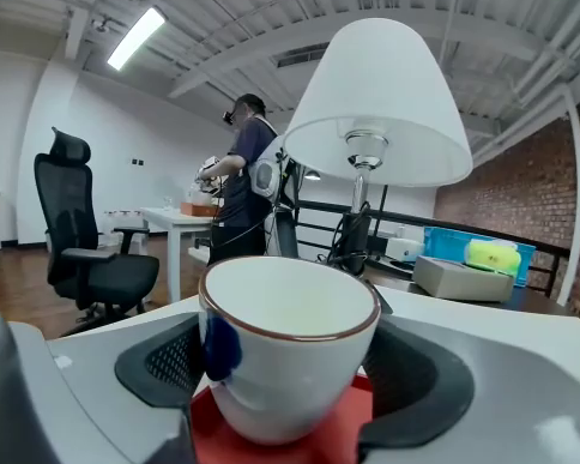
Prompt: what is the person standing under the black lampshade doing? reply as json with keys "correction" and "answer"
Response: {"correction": "the lampshade is white, not black, and the person is standing behind the lamp rather than under it", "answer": "standing by a table, holding something in front of them"}

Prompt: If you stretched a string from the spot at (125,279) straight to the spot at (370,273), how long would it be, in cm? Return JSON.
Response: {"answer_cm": 101.4}

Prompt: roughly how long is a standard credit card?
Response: a standard credit card is about 8.6 cm long.

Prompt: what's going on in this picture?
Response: a gripper is around a cup on a table in a big open room, with a lamp, an office chair and a person in the background.

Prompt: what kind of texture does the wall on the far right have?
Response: reddish-brown brick

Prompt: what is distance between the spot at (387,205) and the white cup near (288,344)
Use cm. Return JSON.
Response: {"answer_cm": 568.2}

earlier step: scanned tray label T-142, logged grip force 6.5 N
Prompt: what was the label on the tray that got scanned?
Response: the tray label was T-142.

